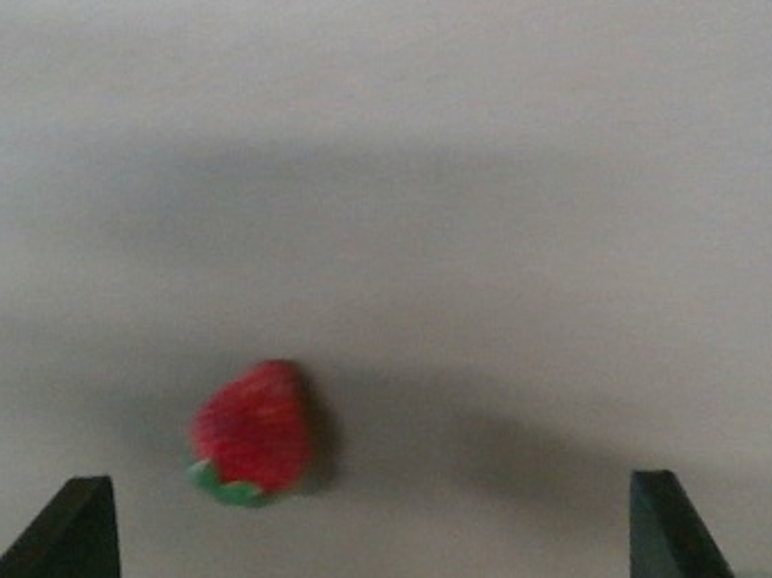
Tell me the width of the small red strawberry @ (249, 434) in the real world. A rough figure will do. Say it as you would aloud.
three centimetres
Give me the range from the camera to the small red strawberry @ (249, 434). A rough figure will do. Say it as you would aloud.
twenty-four centimetres
